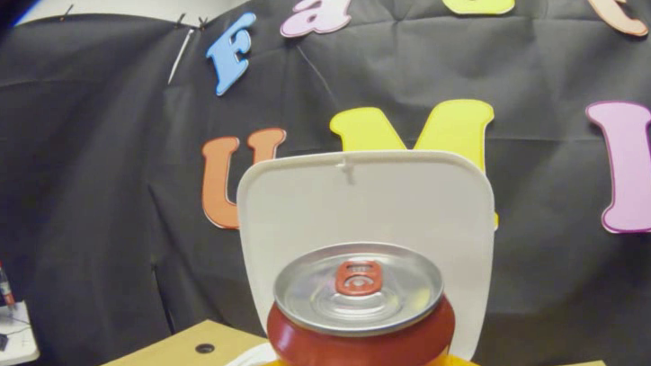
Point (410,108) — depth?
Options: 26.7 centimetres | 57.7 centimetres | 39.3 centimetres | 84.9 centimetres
57.7 centimetres

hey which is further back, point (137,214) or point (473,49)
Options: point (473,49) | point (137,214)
point (137,214)

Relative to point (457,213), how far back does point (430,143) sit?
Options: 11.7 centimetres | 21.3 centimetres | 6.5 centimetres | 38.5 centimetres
38.5 centimetres

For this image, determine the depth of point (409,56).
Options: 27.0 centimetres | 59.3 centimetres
59.3 centimetres

